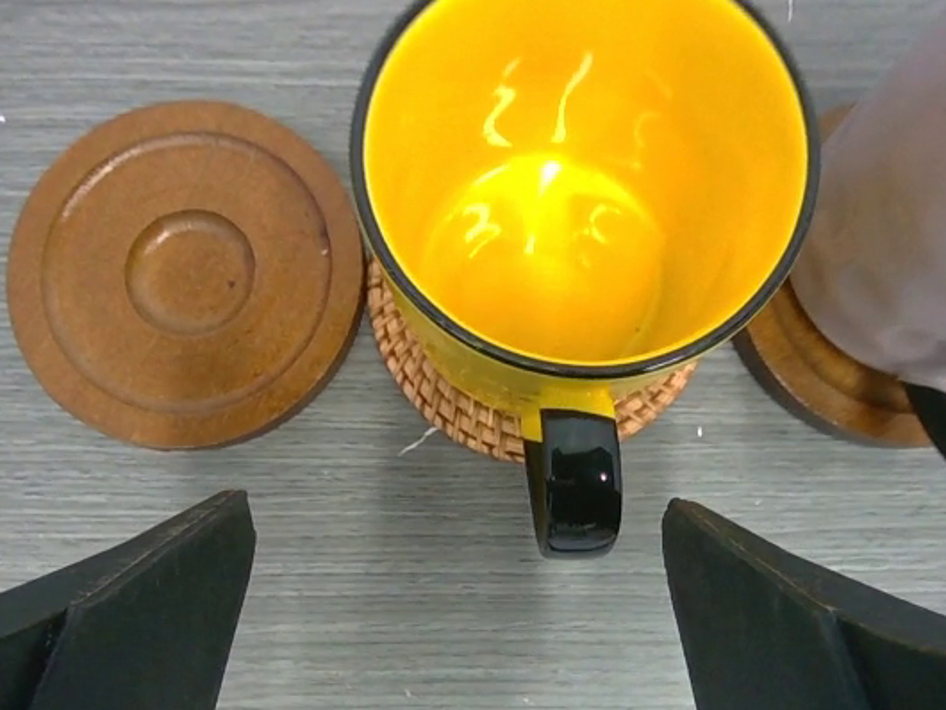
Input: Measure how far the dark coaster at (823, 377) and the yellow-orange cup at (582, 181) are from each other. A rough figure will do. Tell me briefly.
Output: Estimated: 0.09 m.
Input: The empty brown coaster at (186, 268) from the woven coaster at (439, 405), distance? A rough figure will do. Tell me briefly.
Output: approx 0.09 m
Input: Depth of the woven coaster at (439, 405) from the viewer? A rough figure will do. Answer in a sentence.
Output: That's 0.21 m.
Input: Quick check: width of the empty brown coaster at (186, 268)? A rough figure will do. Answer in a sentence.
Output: It's about 0.11 m across.
